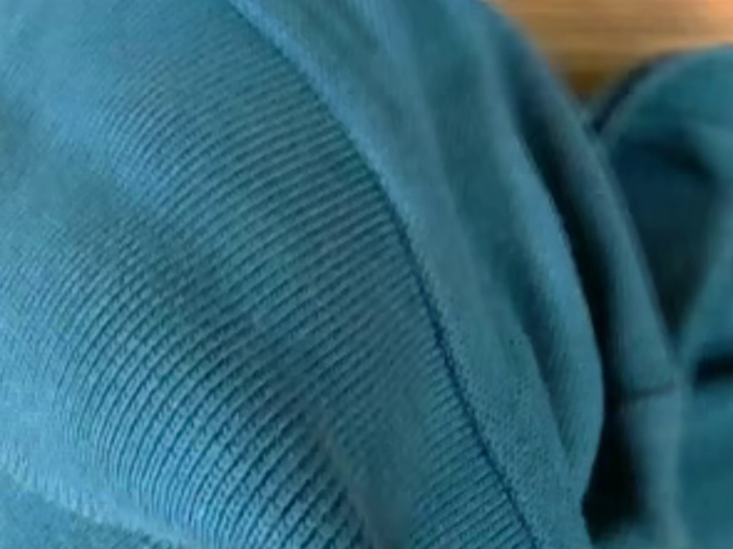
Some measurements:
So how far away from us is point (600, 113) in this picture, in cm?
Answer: 21 centimeters
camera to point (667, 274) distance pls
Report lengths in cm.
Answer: 20 centimeters
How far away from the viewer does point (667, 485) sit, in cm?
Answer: 19 centimeters
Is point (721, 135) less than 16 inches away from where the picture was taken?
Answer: yes
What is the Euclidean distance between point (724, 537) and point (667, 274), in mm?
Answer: 69 millimeters
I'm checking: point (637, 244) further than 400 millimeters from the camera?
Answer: no
